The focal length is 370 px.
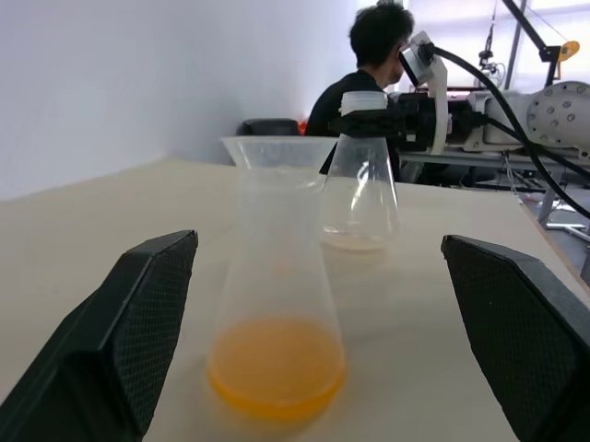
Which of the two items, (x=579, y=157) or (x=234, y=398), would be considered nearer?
(x=234, y=398)

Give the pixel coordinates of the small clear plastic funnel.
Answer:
(278,155)

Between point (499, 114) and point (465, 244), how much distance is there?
30.8 cm

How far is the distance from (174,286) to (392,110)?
0.308 meters

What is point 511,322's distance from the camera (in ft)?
0.226

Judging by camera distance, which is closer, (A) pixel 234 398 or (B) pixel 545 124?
(A) pixel 234 398

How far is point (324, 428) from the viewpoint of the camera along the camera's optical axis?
205 mm

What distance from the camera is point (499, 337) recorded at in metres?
0.073

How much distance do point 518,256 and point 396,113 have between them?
0.285 m

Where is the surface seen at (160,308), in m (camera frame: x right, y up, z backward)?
(-0.027, -0.018, -0.073)

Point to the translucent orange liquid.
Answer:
(277, 367)

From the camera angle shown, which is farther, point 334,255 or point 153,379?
point 334,255

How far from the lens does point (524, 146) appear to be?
0.340m

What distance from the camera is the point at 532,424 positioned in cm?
6.5

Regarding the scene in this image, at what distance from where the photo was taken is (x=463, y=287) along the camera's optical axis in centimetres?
9.1

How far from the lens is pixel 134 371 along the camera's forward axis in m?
0.063

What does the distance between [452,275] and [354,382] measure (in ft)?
0.543

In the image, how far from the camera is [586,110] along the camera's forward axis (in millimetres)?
306

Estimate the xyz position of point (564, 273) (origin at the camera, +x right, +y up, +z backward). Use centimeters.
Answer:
(27.7, -5.3, -36.8)
